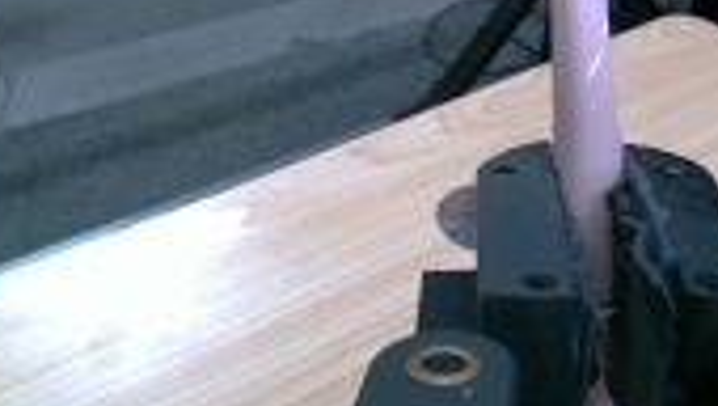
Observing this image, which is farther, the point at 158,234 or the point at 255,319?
the point at 158,234

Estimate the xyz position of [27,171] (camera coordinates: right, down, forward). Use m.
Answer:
(-0.489, -0.047, 1.464)

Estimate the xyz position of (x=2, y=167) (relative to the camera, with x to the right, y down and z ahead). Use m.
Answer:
(-0.529, -0.053, 1.474)

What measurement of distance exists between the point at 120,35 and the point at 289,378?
4.968ft

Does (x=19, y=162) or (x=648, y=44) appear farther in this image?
(x=19, y=162)

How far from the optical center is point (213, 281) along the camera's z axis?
0.403m

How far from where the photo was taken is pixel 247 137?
154.5 cm

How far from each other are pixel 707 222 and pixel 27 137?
154.8 cm

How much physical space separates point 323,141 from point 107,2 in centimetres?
60.3

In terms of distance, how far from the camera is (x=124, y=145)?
1.517 meters

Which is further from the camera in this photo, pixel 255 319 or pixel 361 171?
pixel 361 171

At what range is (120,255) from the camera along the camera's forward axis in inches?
16.31

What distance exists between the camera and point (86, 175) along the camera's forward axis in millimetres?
1461

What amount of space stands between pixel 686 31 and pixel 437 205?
0.839ft

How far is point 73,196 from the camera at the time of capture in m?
1.422

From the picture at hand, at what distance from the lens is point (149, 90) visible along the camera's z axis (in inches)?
64.33

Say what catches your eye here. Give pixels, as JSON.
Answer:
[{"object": "pink toothbrush", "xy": [576, 23]}]

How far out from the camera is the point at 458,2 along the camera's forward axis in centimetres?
192.8
